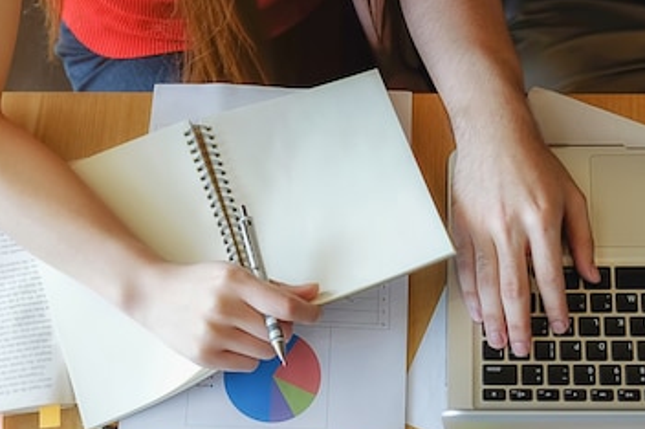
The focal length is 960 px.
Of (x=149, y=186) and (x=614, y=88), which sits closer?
(x=149, y=186)

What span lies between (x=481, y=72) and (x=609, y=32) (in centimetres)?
33

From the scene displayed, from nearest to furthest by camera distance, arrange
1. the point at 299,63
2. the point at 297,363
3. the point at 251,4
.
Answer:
the point at 297,363 → the point at 251,4 → the point at 299,63

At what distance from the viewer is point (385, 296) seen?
0.76 metres

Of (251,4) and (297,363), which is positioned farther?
(251,4)

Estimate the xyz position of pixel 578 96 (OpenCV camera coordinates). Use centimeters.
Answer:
(22, -10, 80)

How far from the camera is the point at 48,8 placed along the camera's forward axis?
964 millimetres

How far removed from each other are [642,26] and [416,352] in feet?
1.71

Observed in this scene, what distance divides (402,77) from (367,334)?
14.4 inches

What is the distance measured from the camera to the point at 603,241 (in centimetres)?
71

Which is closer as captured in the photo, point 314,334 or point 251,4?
point 314,334

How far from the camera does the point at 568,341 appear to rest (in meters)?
0.68

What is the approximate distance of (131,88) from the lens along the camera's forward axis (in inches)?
41.7

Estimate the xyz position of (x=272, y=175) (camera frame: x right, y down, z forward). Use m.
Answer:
(-0.04, -0.03, 0.78)

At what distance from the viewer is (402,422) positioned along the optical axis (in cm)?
72

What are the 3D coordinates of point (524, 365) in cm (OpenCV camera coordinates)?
(15, 11, 68)

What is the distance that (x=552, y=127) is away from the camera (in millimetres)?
781

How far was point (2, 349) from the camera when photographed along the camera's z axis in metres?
0.79

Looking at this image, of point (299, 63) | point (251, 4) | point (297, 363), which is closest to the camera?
point (297, 363)

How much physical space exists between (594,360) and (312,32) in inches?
22.2

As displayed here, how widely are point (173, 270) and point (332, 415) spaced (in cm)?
16

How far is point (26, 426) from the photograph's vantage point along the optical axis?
0.77 metres

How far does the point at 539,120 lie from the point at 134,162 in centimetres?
34
